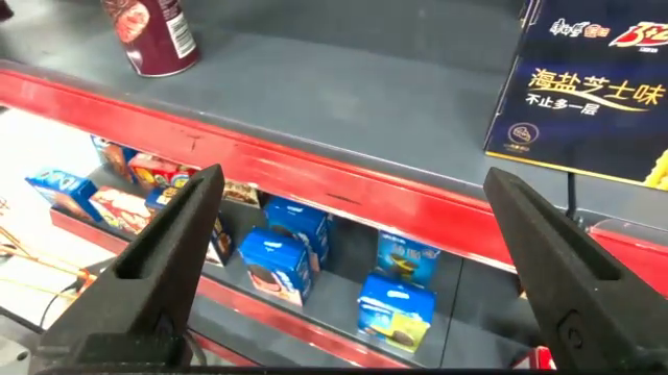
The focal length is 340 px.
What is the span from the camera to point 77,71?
335 millimetres

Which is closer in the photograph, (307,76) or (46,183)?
(307,76)

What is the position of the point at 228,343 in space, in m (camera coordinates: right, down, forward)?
(-0.254, 0.382, 0.826)

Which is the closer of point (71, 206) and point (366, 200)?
point (366, 200)

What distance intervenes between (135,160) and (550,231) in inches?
26.97

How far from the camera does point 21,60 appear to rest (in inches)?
13.98

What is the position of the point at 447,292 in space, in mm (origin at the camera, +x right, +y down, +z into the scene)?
(192, 177, 569)

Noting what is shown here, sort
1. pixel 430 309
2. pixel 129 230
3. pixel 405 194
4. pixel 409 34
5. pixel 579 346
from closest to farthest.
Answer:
pixel 579 346
pixel 405 194
pixel 409 34
pixel 430 309
pixel 129 230

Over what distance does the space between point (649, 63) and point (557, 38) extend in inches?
1.79

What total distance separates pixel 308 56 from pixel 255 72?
5.6 cm

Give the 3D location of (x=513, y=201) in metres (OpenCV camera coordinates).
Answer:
(0.054, 0.005, 0.103)

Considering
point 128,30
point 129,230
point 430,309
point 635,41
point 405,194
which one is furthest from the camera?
point 129,230

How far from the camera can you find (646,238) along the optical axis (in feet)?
0.652

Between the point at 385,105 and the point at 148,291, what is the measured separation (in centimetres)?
24.4

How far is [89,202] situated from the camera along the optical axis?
718 mm

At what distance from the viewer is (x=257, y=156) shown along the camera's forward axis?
0.274 m

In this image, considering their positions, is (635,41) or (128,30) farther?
(128,30)

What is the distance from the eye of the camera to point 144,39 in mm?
296

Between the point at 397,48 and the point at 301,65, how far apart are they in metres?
0.099

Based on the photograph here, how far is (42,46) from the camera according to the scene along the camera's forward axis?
37.4 cm

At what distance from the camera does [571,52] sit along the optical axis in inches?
7.21

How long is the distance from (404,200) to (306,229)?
12.60 inches

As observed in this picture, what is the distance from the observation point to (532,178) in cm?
22.7
